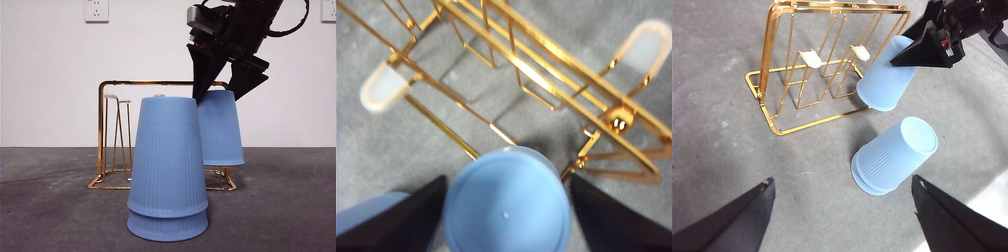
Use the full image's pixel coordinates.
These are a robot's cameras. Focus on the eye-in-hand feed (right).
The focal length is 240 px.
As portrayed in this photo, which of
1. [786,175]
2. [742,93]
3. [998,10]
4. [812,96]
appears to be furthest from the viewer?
[812,96]

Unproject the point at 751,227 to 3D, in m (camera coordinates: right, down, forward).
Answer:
(-0.038, 0.041, 0.097)

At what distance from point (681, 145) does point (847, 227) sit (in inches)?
9.78

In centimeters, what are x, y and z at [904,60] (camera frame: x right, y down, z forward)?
(8.6, -9.4, 34.0)

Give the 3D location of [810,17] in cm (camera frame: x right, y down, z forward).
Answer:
(-7.8, -25.2, 55.8)

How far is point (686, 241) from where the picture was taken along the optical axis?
0.233ft

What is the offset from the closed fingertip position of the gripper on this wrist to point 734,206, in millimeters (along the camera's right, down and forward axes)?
(-43, 1, -31)

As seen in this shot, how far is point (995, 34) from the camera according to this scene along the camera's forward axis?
29.4 centimetres

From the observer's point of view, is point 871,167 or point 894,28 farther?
point 894,28

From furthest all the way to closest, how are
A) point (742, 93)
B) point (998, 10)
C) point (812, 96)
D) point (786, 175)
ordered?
point (812, 96) > point (742, 93) > point (786, 175) > point (998, 10)

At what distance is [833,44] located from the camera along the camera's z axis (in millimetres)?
537

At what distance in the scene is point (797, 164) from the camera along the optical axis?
36.0 centimetres

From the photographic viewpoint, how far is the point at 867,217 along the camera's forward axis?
14.04 inches

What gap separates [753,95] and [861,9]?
21.5cm

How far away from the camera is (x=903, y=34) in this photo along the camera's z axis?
15.47 inches

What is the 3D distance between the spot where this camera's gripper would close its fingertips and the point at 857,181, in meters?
0.262

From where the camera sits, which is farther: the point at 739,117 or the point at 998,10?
the point at 739,117

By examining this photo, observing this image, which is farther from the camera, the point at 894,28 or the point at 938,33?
the point at 894,28

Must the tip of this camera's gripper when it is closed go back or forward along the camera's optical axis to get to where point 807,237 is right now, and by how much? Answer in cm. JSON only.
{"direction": "forward", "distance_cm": 18.9}

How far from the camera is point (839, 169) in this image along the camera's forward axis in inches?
15.00

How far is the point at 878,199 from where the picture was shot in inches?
14.93

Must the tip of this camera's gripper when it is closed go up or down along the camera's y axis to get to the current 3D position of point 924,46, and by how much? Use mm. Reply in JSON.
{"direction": "up", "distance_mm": 132}

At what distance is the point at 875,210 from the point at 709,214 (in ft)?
0.742

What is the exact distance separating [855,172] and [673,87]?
299 mm

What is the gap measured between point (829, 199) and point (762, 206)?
0.836 feet

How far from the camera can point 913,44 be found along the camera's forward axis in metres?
0.323

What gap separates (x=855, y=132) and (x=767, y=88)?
172 mm
